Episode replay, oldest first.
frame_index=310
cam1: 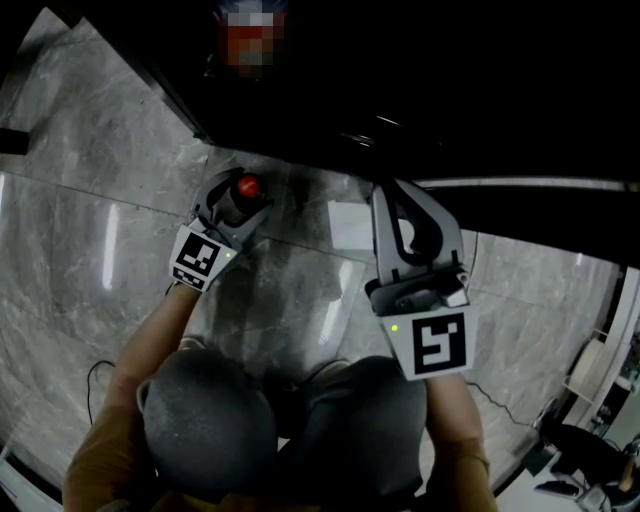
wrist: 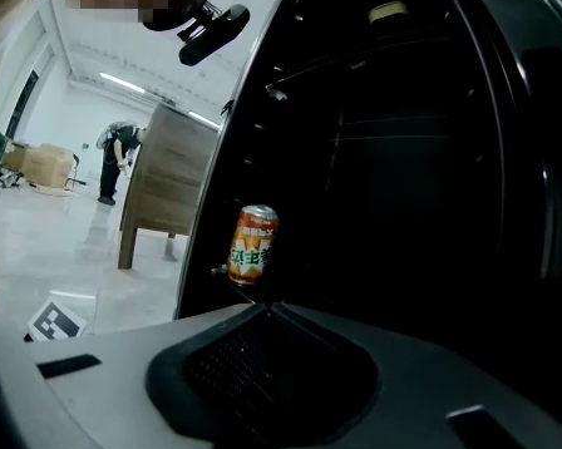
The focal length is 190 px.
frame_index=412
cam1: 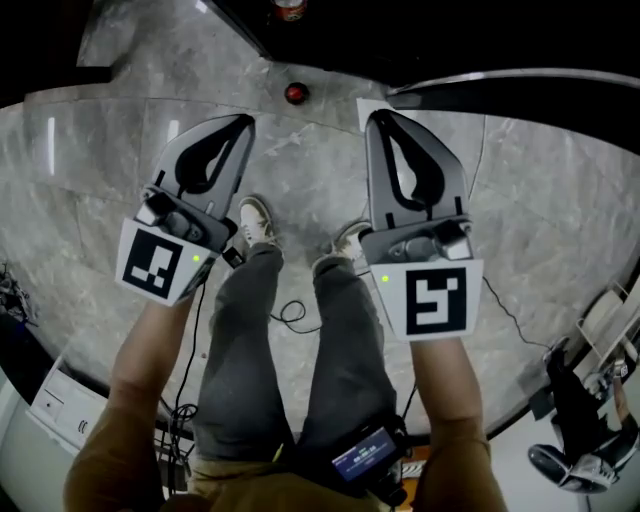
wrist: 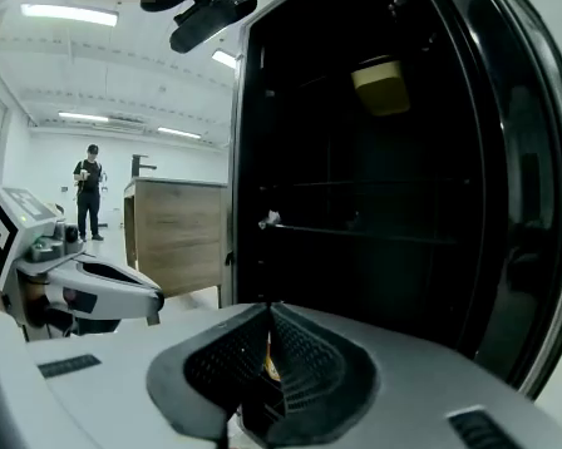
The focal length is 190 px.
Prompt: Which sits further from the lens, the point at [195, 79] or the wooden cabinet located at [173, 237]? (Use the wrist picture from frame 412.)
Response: I'd go with the point at [195, 79].

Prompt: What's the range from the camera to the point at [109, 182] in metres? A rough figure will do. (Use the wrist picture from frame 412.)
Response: 4.2 m.

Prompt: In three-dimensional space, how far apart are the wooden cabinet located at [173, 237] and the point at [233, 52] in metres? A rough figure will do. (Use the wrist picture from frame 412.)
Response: My estimate is 3.0 m.

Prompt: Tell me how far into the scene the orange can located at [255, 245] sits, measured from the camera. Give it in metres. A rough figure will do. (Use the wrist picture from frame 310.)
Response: Maybe 0.3 m.

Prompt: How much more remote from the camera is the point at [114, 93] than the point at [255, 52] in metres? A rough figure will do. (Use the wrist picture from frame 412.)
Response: Roughly 2.4 m.

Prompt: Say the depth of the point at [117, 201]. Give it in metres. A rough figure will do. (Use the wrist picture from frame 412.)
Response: 4.4 m or so.

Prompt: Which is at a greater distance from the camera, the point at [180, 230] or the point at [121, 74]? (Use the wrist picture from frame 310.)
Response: The point at [121, 74], I'd say.

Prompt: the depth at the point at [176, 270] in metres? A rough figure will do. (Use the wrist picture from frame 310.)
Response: 0.9 m or so.

